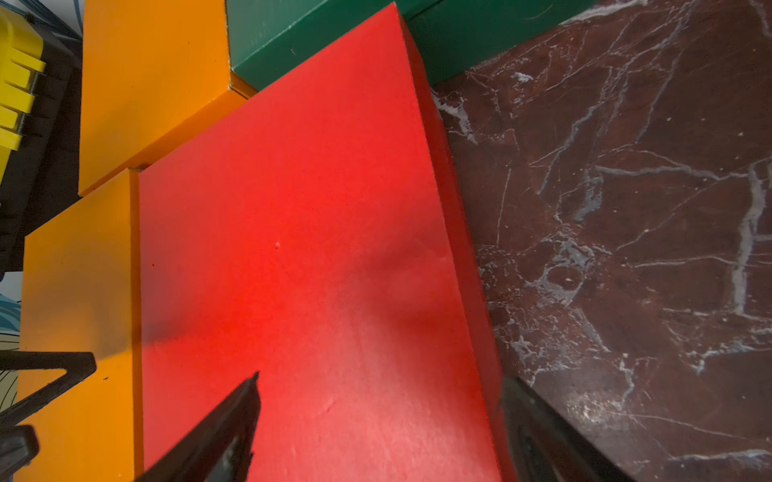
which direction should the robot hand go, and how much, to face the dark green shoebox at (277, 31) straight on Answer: The lateral and vertical move bringing the gripper in line with the dark green shoebox at (277, 31) is 6.9 cm left and 12.1 cm up.
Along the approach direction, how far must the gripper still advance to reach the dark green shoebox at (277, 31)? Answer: The fingertips would draw level with the dark green shoebox at (277, 31) after a forward move of 15.3 cm.
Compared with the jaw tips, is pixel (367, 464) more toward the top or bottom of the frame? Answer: Pixel (367, 464) is nearer the bottom of the frame than the jaw tips.
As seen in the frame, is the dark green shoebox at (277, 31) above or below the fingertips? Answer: The dark green shoebox at (277, 31) appears above the fingertips in the frame.
